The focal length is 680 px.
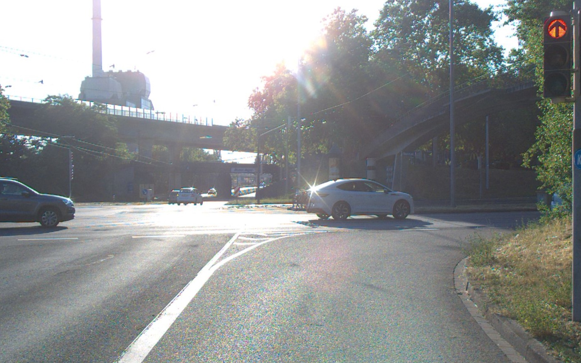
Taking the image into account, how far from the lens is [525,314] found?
22.4 feet

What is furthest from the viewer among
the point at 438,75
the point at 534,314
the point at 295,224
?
the point at 438,75

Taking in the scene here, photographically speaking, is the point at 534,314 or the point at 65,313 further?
the point at 65,313

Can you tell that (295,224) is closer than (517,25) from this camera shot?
No

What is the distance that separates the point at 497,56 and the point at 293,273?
6822 cm

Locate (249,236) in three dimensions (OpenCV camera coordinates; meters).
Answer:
(-1.16, 1.48, 19.10)

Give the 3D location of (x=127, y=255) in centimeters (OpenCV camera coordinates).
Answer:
(-346, 150, 1448)

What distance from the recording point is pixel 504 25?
431 inches

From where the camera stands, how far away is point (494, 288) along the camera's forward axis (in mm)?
9205

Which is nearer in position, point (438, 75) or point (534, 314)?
point (534, 314)

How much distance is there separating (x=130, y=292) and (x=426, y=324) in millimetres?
4357

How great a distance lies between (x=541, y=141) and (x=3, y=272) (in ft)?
32.7

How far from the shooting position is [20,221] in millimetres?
22751

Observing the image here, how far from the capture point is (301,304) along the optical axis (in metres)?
8.55

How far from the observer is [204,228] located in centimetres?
2293

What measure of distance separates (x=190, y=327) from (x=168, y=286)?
293 cm

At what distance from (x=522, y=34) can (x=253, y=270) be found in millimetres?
6594

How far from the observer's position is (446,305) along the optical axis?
867 cm

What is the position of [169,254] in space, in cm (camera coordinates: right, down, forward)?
(-259, 150, 1464)

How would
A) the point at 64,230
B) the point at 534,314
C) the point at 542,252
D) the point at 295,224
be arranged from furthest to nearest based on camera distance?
the point at 295,224, the point at 64,230, the point at 542,252, the point at 534,314

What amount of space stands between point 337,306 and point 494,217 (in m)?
22.0

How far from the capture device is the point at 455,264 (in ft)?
43.2

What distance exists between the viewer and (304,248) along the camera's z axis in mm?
15744
